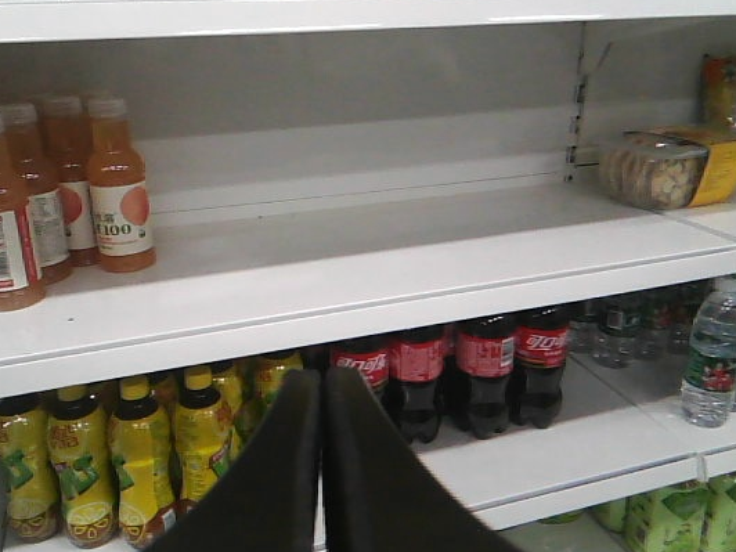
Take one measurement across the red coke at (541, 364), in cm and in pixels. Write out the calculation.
True size ≈ 6.7 cm
Edge pixels: (515, 362), (563, 367)
Size in pixels = √((563 - 515)² + (367 - 362)²) = 48 px
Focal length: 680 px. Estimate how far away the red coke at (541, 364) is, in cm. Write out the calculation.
Depth = focal length × true size / size in pixels = 680 × 6.7 / 48 = 94.9 cm
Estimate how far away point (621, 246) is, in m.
0.846
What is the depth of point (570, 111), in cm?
109.5
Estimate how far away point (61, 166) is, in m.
0.782
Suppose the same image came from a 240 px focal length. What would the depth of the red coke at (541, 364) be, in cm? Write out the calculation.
Depth = focal length × true size / size in pixels = 240 × 6.7 / 48 = 33.5 cm
